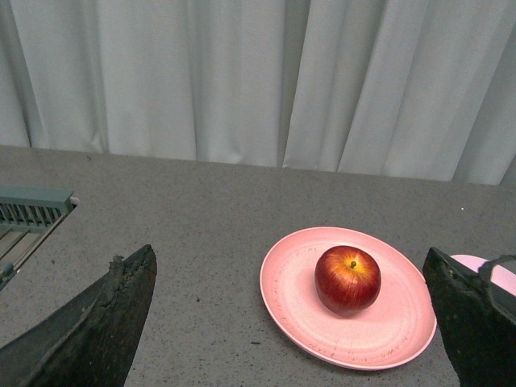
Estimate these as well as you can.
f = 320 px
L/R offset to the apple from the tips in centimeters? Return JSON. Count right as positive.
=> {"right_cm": 9.5}
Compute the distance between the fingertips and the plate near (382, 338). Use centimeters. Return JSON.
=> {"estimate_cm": 34.7}
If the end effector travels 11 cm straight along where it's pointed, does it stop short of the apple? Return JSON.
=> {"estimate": true}
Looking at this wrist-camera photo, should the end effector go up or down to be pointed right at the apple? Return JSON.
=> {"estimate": "down"}
